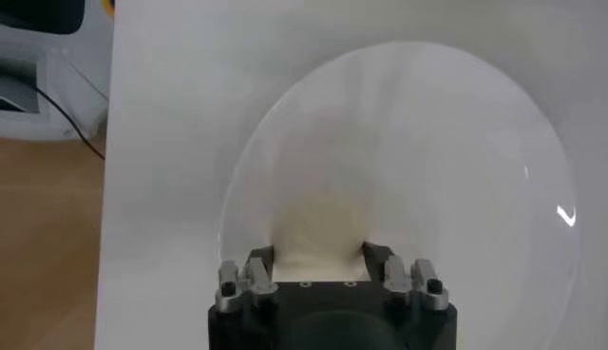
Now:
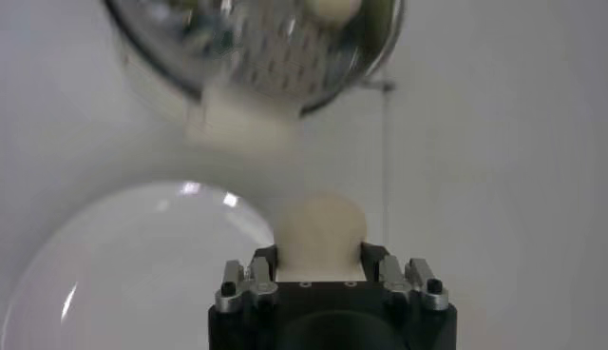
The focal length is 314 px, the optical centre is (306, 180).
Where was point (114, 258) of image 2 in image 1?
[334, 159]
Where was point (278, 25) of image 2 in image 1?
out of view
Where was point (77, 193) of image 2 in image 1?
[286, 60]
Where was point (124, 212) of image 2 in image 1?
[354, 89]
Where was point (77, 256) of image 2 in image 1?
[292, 149]
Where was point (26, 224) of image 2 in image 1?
[227, 99]
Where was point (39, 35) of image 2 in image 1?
out of view
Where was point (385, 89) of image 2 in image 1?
out of view
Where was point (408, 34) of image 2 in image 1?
out of view
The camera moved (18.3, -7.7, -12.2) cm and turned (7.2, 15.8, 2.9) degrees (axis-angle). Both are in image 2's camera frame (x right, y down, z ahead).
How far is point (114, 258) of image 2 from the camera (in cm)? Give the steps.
In image 1: (334, 159)
Lens distortion: small
Corrected for the turn = (334, 159) rotated by (-7.2, -15.8, -2.9) degrees = (246, 200)
Parallax in x = 246 - 114 = 132 px
Pixels from centre = 246 - 306 = -60 px
Depth = (focal length · move right - pixels from centre · move ahead) / parallax = (314 · 18.3 - (-60) · (-12.2)) / 132 = (5746.2 - 732) / 132 = 5014.2 / 132 = 38.0 cm
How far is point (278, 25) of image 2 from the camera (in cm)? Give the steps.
In image 1: out of view, so can't triangulate
Estimated depth ≈ 33.7 cm
